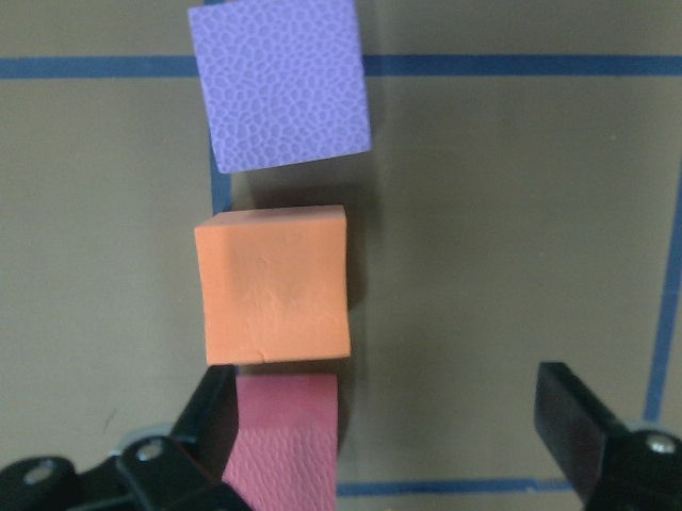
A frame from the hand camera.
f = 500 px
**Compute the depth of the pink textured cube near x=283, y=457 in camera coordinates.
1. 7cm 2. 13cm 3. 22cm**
3. 22cm

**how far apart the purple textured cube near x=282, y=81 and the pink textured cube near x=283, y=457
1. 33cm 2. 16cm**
2. 16cm

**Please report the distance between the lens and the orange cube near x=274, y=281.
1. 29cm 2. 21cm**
2. 21cm

